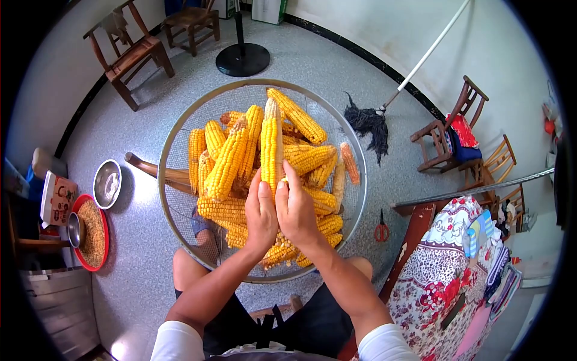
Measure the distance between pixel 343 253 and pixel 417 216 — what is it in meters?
0.422

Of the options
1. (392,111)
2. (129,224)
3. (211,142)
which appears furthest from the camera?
(392,111)

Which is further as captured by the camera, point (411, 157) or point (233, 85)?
point (411, 157)

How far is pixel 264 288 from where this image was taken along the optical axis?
0.754 meters

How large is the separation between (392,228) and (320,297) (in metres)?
0.738

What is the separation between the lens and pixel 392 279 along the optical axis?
647 millimetres

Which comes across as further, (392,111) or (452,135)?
(392,111)

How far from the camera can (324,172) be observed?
0.430 meters

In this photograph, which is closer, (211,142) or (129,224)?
(211,142)

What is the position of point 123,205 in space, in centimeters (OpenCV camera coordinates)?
(-89.2, 12.5, 70.6)

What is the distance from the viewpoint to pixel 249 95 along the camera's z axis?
98.7 centimetres

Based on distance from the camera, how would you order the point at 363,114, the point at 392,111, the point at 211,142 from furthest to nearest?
the point at 392,111, the point at 363,114, the point at 211,142

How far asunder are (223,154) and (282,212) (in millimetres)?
156

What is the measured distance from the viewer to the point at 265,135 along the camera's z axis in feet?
1.078

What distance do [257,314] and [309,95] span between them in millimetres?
869

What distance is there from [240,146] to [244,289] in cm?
69.4

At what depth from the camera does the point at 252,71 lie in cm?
103.1

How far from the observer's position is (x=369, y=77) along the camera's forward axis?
1.176 m

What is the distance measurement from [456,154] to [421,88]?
721 mm

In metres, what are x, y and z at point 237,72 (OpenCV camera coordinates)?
(-0.327, -0.730, 1.047)

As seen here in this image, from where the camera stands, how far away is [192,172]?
1.354 ft

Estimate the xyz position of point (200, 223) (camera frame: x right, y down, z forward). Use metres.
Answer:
(-0.374, 0.179, 0.727)

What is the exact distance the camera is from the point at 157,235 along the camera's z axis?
726 mm
